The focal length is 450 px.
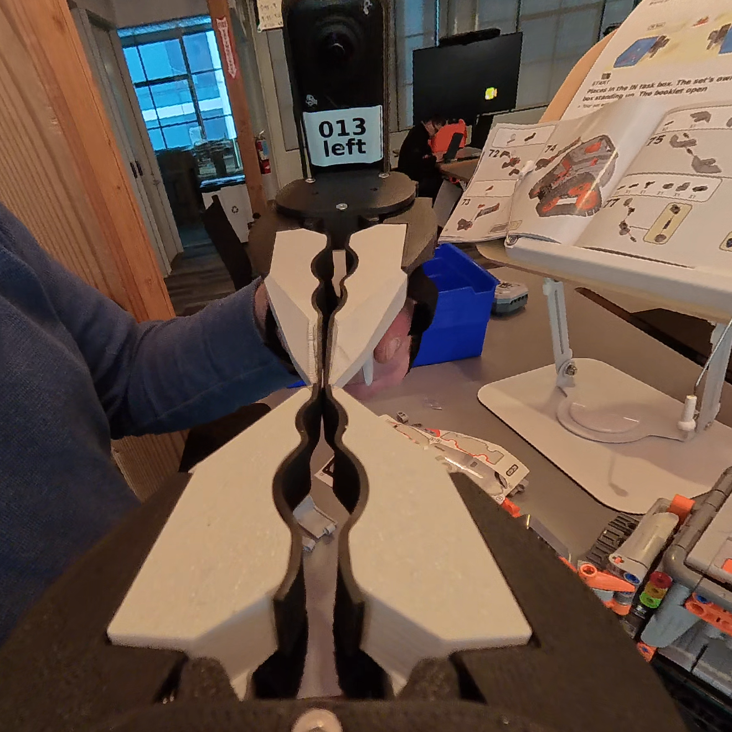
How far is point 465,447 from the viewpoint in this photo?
426 millimetres

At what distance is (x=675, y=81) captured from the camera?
0.422m

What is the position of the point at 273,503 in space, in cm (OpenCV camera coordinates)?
(-1.8, 2.7, 8.2)

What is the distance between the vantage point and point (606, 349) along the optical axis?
61.2cm

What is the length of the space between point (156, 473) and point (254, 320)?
64.6 cm

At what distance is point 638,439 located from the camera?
44.7cm

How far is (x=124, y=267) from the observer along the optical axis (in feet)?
2.341

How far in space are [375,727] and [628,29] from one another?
594 millimetres

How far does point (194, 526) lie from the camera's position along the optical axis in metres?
0.075

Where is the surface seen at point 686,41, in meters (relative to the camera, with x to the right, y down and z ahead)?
(0.254, -0.254, 0.430)

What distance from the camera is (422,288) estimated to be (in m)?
0.233

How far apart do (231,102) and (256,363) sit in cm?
515.1

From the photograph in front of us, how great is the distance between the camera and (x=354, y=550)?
0.241ft

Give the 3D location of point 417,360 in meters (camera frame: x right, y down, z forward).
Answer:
(0.066, -0.003, 0.608)

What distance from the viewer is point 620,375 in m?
0.547

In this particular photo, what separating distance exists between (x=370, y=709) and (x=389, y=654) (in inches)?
0.81
